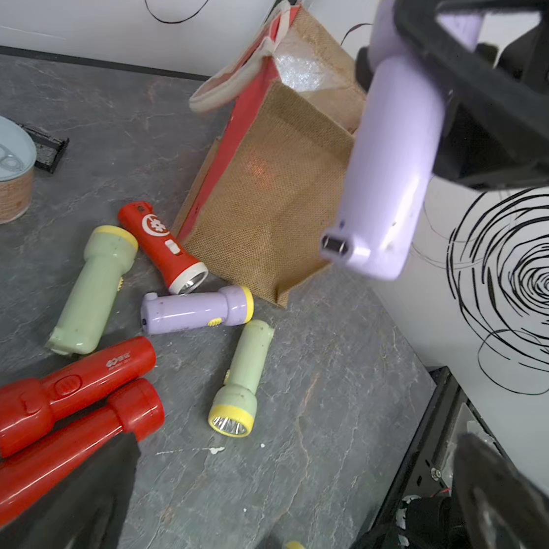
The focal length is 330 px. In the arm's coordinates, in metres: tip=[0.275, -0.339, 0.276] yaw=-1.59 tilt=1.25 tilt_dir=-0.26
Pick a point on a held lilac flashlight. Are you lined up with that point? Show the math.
Held lilac flashlight: pixel (394, 163)
Going straight down, the gripper lands at: (99, 515)
Offset right in the image ~ 0.014 m
Offset up in the image ~ 0.085 m
Image right, in the arm's axes = (cos(yaw), sin(yaw)) = (cos(-1.59), sin(-1.59)) = (-0.019, -1.000)
Image up, in the arm's axes = (-sin(yaw), cos(yaw)) = (1.000, -0.019)
Move = offset right * image right + offset up * image up = 0.014 * (-0.019, -1.000) + 0.085 * (1.000, -0.019) = (0.085, -0.016) m
Goal = tip + move = (0.275, -0.339) + (0.085, -0.016) = (0.360, -0.355) m
Distance to move = sqrt(0.085**2 + (-0.016)**2) = 0.086 m
Lined up (within 0.02 m)? 0.086 >= 0.02, so no
